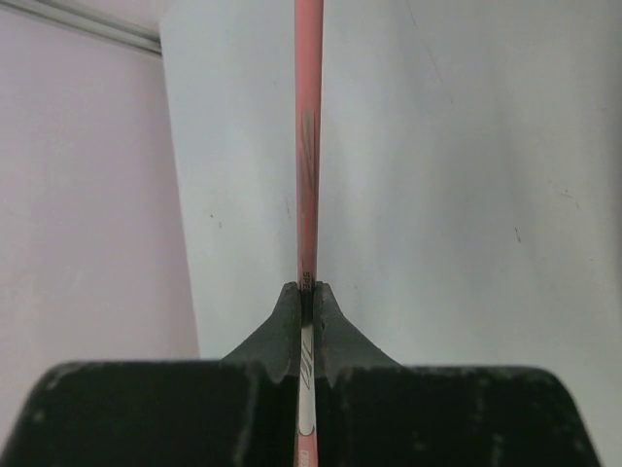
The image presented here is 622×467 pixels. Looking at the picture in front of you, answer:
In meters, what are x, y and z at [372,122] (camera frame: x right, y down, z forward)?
(0.054, -0.105, 0.345)

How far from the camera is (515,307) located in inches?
10.49

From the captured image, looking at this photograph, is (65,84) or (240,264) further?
(65,84)

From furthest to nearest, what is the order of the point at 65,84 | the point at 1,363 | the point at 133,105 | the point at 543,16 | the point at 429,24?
the point at 133,105
the point at 65,84
the point at 1,363
the point at 429,24
the point at 543,16

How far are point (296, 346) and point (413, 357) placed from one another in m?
0.265

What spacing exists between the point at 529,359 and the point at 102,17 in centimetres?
73.7

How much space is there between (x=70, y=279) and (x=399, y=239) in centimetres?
45.7

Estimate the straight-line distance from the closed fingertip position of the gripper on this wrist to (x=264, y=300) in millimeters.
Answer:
329

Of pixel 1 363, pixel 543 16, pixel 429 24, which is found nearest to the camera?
pixel 543 16

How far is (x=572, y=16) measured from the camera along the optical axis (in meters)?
0.236

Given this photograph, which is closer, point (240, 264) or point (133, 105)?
point (240, 264)

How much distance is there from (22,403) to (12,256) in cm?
18.2

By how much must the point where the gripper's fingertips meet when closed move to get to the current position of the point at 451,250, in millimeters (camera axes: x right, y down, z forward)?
(111, -7, 149)

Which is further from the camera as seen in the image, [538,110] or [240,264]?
[240,264]

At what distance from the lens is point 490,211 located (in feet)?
0.908

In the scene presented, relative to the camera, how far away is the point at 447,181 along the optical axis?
0.978ft

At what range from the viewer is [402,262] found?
1.078 feet

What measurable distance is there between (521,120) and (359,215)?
0.155 metres

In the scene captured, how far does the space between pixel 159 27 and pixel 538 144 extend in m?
0.635

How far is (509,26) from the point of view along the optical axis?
0.262 meters

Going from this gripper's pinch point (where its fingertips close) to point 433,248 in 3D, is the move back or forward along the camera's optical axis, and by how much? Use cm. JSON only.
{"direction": "forward", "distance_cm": 15.9}

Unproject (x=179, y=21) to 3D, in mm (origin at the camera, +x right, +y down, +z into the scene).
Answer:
(-212, -339, 589)

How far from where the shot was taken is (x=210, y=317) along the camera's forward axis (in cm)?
56.1

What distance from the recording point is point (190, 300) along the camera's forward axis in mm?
637

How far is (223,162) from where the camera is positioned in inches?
20.22

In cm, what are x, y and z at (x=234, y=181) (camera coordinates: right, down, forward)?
(-10.3, -7.3, 49.5)

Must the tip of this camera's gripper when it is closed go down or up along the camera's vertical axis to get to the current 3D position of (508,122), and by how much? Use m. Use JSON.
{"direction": "up", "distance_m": 0.099}
